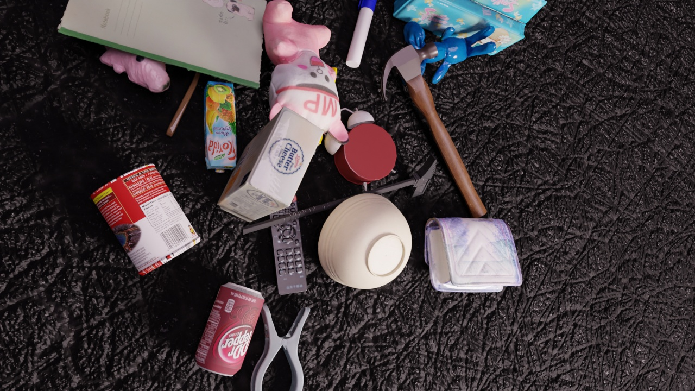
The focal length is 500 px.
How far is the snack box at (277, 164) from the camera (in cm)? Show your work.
Edge pixels: (297, 113), (244, 220)
Real span across the view ≈ 15.5 cm
Apparent span = √((297 − 244)² + (220 − 113)²) = 119 px
Depth = focal length × real span / apparent span = 500 × 15.5 / 119 = 65.1 cm
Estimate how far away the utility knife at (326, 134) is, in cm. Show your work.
Edge pixels: (331, 67), (332, 154)
Real span across the view ≈ 13.7 cm
Apparent span = √((332 − 331)² + (154 − 67)²) = 87 px
Depth = focal length × real span / apparent span = 500 × 13.7 / 87 = 78.7 cm
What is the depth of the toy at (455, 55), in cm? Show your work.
Edge pixels: (404, 39), (496, 44)
Real span across the view ≈ 16.0 cm
Apparent span = √((496 − 404)² + (44 − 39)²) = 92 px
Depth = focal length × real span / apparent span = 500 × 16.0 / 92 = 87.0 cm
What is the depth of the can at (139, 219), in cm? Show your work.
Edge pixels: (118, 176), (170, 259)
Real span across the view ≈ 12.6 cm
Apparent span = √((170 − 118)² + (259 − 176)²) = 98 px
Depth = focal length × real span / apparent span = 500 × 12.6 / 98 = 64.3 cm
